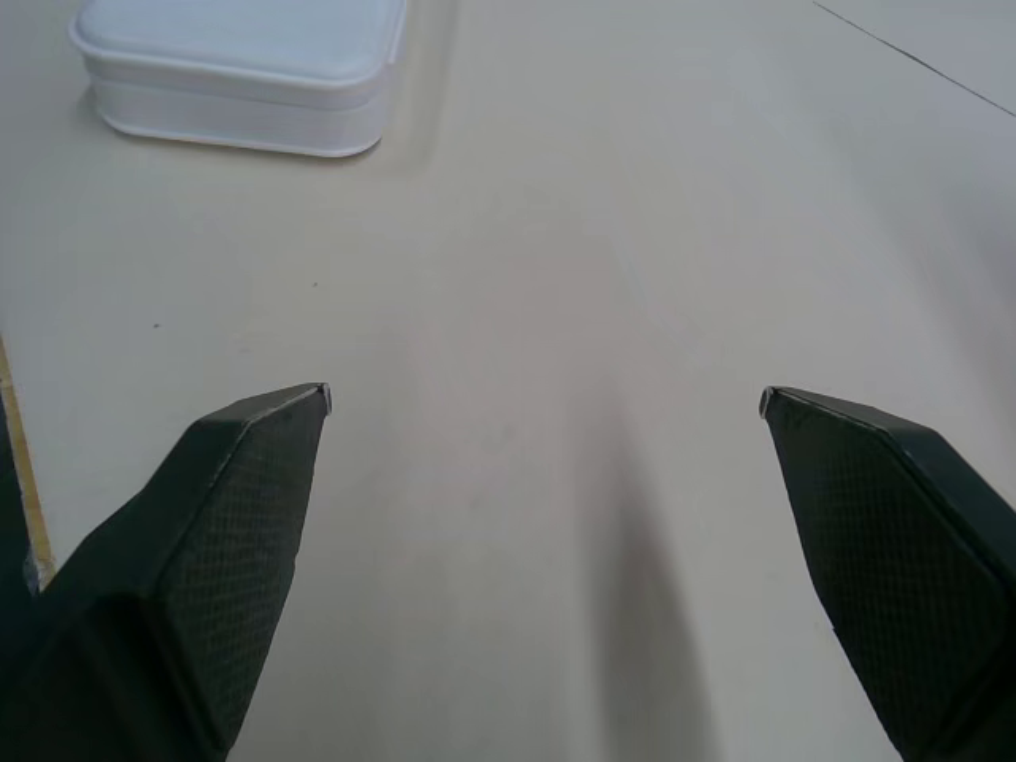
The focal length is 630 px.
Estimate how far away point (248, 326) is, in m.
0.145
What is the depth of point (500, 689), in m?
0.113
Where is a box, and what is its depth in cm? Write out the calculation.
Location: (248, 72)
Edge pixels: (89, 79), (391, 79)
Apparent size = 391 − 89 = 302 px
Real size ≈ 7.7 cm
Distance = focal length × real size / apparent size = 630 × 7.7 / 302 = 16.1 cm
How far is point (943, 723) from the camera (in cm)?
6.1
